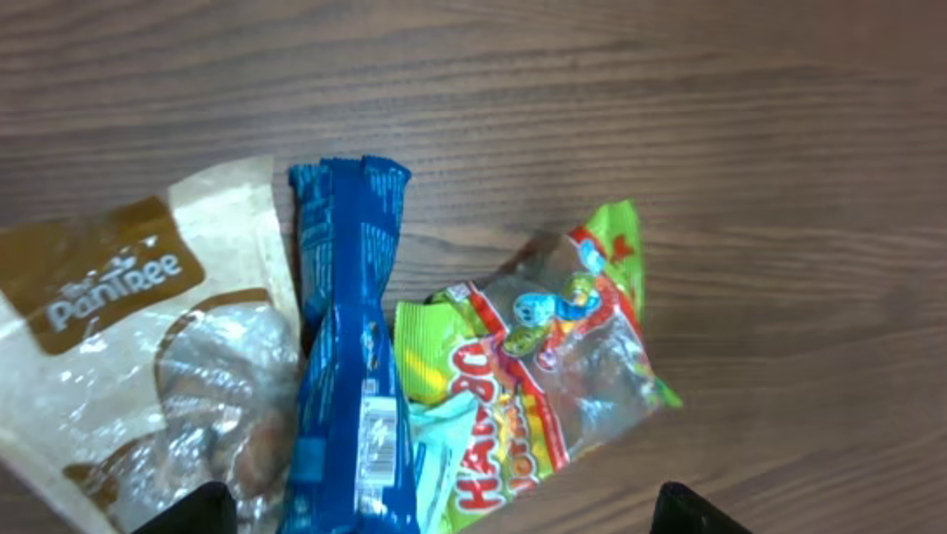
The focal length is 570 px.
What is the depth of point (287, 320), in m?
0.261
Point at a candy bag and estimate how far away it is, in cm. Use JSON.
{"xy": [523, 338], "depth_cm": 29.0}
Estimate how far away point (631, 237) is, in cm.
29.2
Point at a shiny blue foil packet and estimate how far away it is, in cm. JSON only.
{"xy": [350, 486], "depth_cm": 22.8}
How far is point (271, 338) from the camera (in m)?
0.257
